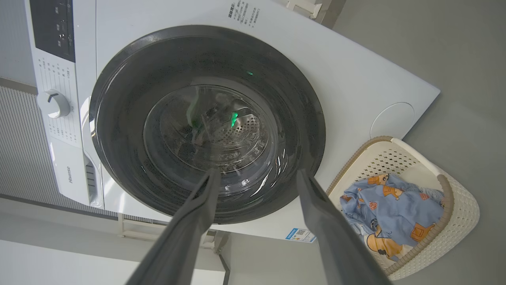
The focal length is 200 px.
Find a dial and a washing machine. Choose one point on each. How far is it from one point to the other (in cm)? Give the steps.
Dial: at (51, 100), depth ~ 33.1 cm
Washing machine: at (190, 86), depth ~ 37.0 cm
Gap in the image plane ~ 23.8 cm
Depth gap = 37.0 - 33.1 = 3.9 cm
Total distance = sqrt(gap in the image plane**2 + depth gap**2) = sqrt(23.8**2 + 3.9**2) = 24.1 cm
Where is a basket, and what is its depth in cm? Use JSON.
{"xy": [385, 156], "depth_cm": 43.3}
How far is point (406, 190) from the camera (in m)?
0.388
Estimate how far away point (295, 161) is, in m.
0.420
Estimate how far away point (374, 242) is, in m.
0.403
